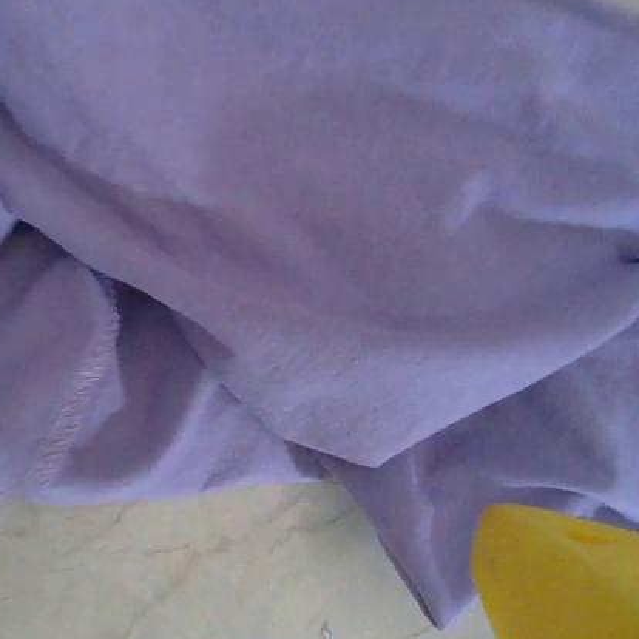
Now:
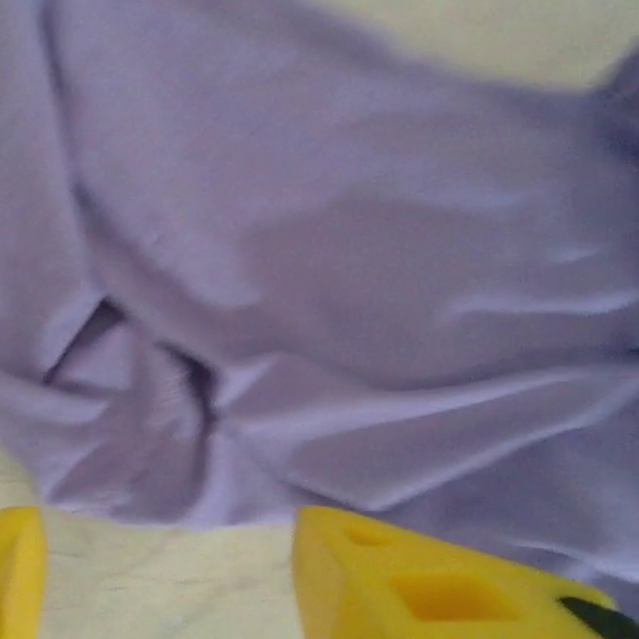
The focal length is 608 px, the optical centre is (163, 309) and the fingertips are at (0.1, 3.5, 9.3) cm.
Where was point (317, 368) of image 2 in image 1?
[303, 299]
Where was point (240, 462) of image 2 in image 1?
[213, 414]
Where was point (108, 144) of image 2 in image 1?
[9, 16]
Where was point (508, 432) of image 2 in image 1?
[524, 364]
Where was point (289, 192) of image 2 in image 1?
[252, 79]
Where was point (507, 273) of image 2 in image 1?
[512, 176]
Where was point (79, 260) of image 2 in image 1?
out of view
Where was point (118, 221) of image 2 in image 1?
[28, 115]
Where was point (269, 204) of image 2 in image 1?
[228, 94]
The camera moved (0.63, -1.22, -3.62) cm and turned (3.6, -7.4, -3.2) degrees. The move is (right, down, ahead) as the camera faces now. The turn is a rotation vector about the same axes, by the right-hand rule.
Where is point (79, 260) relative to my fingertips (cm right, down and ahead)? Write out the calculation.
In image 1: out of view, so can't triangulate
Depth by eye ≈ 22.4 cm
Right of the camera = (x − centre x) × depth ÷ focal length = (79 − 163) × 22.4 ÷ 608 = -3.1 cm
Down from the camera = (y − centre y) × depth ÷ focal length = (260 − 309) × 22.4 ÷ 608 = -1.8 cm
Offset = (right, down, depth) − fingertips = (-3.1, -1.8, 22.4) − (0.1, 3.5, 9.3) = (-3.2, -5.3, 13.1) cm
Would the fingertips close on that exact spot? no
